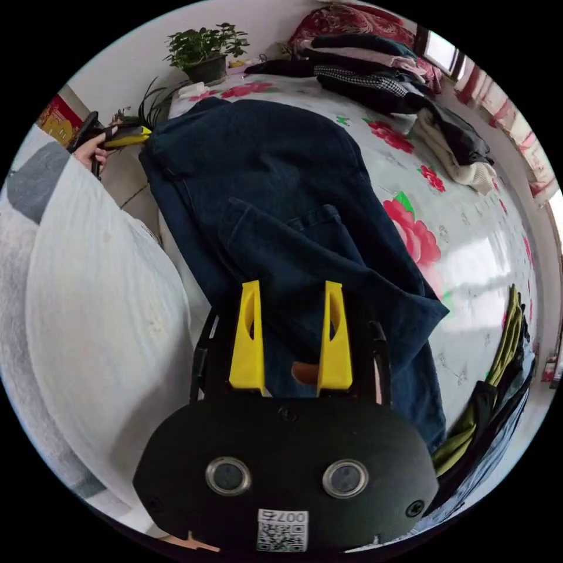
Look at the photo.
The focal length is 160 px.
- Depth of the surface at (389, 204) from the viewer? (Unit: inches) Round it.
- Somewhere near 8 inches.
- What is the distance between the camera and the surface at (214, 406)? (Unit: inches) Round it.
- Depth: 2 inches.
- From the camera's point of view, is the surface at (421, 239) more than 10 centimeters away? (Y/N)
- Y
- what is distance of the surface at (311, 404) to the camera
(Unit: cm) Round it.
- Its depth is about 5 centimeters.
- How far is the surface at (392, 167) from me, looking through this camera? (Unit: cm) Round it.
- About 21 centimeters from the camera.
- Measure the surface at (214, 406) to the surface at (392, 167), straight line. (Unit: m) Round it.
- roughly 0.38 meters
